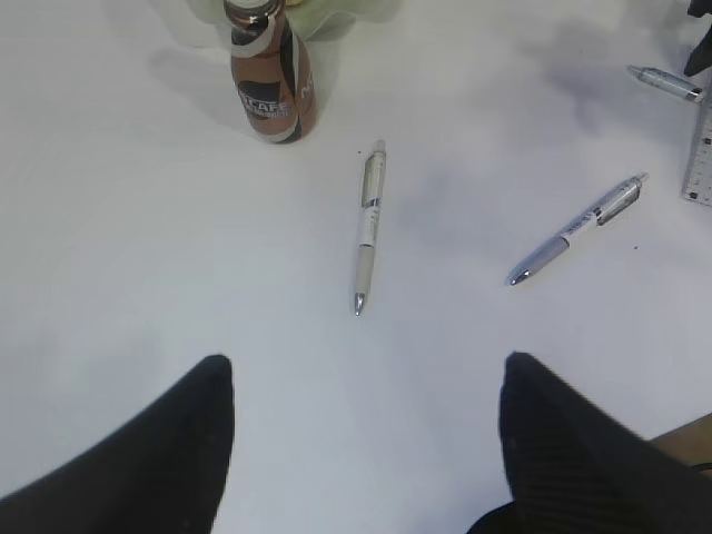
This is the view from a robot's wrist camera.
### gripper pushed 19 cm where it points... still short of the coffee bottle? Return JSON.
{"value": true}

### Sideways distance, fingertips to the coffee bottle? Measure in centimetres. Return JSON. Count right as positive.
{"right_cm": -6.3}

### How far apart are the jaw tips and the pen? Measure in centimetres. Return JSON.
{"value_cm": 31.4}

